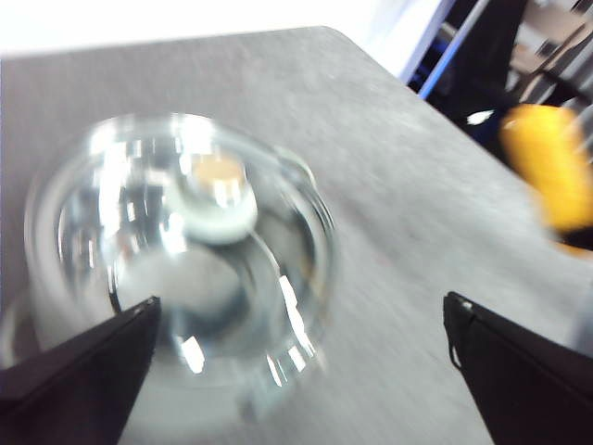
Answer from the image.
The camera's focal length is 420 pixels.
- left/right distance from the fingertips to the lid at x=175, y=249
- 11.8 cm left
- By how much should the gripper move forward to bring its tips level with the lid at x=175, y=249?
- 24.0 cm
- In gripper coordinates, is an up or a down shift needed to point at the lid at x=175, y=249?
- down
